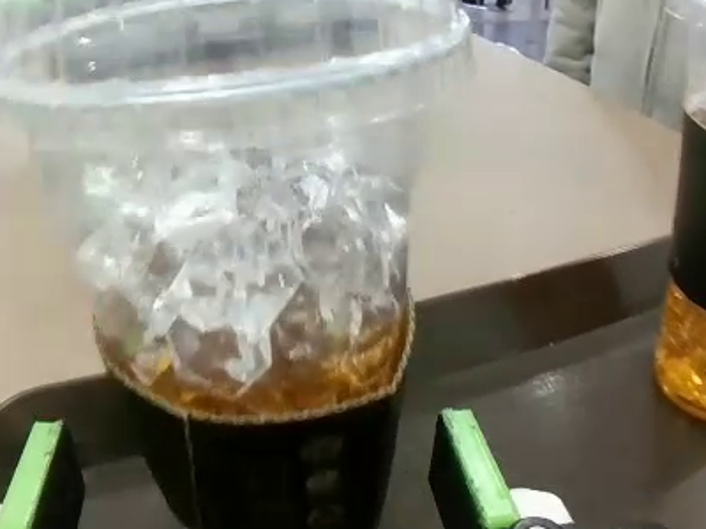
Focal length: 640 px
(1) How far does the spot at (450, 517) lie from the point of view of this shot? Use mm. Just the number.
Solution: 130
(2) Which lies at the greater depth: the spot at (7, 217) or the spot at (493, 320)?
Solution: spot at (7, 217)
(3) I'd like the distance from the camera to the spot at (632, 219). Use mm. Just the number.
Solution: 352
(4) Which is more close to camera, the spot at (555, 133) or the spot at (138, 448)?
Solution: spot at (138, 448)
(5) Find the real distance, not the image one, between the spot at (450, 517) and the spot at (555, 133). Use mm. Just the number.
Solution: 387
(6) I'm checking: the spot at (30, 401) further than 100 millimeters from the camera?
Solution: Yes
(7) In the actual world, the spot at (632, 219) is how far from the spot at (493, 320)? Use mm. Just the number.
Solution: 156
